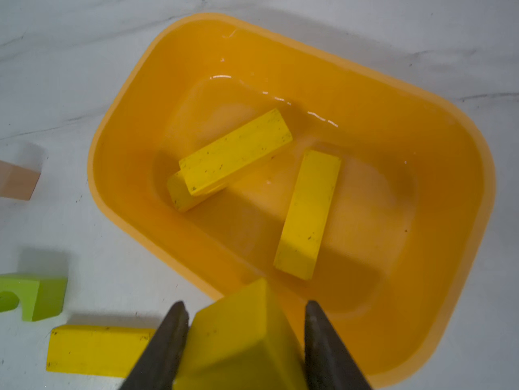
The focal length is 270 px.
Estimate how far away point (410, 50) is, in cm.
24.3
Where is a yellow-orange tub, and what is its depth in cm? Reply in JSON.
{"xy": [453, 118], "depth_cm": 15.9}
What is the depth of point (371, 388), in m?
0.060
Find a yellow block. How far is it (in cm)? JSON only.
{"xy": [236, 353], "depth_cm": 6.9}
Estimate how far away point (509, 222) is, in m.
0.197
